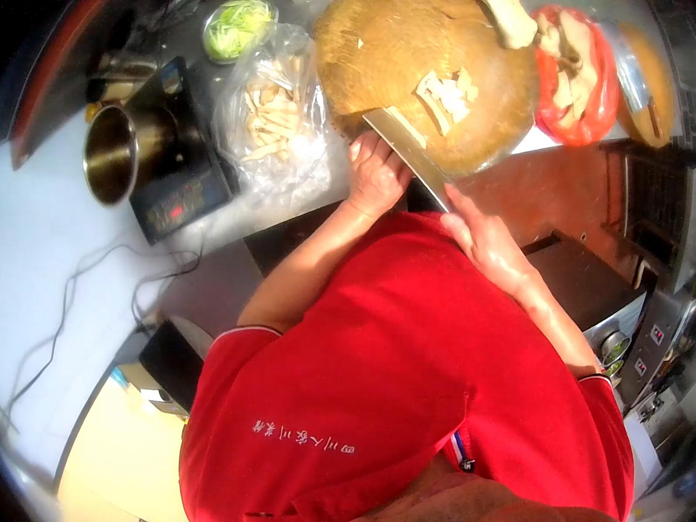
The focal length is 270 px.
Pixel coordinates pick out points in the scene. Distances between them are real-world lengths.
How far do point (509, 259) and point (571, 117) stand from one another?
0.411 meters

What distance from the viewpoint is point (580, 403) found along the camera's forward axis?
0.144 meters

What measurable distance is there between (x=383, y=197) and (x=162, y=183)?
1.603ft

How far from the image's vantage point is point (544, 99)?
1.166ft

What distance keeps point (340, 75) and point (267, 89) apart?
0.455 feet

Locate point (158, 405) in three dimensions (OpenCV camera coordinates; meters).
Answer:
(-0.427, 0.311, 0.416)

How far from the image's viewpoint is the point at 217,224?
0.594m

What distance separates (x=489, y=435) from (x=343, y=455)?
10.1cm

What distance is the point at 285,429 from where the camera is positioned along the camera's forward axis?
6.65 inches

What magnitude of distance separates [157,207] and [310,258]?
433mm

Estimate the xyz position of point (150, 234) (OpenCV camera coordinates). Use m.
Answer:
(-0.508, -0.072, 0.550)

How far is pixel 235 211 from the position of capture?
57.0cm

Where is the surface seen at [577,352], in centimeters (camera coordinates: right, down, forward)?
(31.5, 12.6, 25.3)

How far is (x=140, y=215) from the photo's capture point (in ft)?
1.716

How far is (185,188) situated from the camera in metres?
0.488

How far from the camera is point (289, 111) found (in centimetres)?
40.6

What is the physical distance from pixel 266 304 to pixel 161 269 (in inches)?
17.97

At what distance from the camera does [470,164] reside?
1.273 ft
